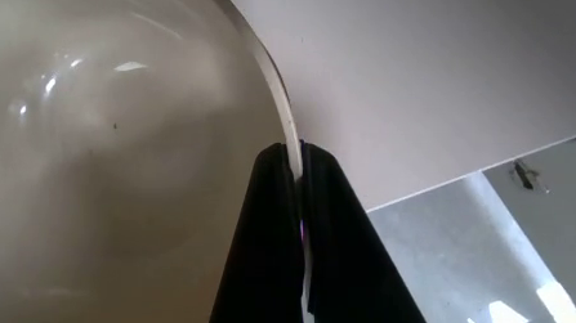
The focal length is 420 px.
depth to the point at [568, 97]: 19.9cm
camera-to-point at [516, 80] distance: 20.1cm
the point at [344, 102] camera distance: 21.1cm
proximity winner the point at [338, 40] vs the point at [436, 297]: the point at [338, 40]
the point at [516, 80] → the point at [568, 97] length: 2.4cm
